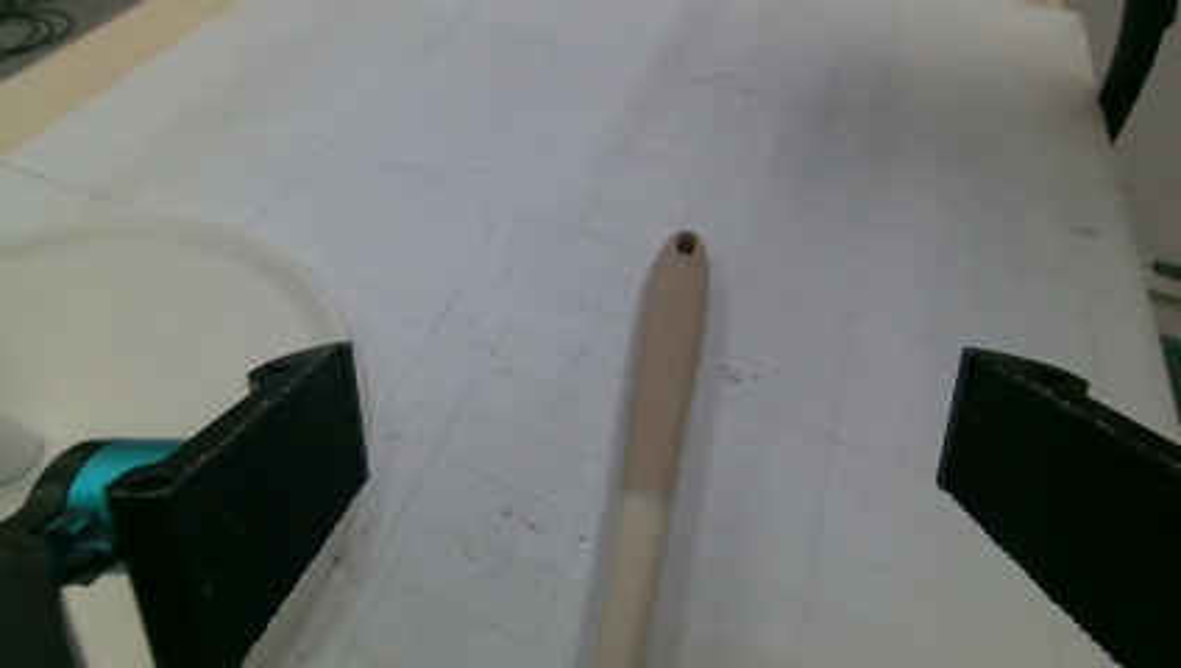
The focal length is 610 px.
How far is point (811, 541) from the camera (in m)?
0.190
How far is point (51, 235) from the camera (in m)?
0.234
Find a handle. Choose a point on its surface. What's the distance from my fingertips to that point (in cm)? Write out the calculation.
Where the fingertips would meet: at (645, 368), depth ≈ 11.2 cm
Handle: at (667, 377), depth ≈ 20.5 cm
Ahead = object depth − fingertip depth = 20.5 − 11.2 = 9.3 cm
Right of the fingertips ≈ 1.6 cm
Down from the fingertips ≈ 0.9 cm
Total distance = √(ahead² + right² + down²) = √(9.3² + 1.6² + 0.9²) = 9.5 cm
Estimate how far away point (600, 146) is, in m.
0.307
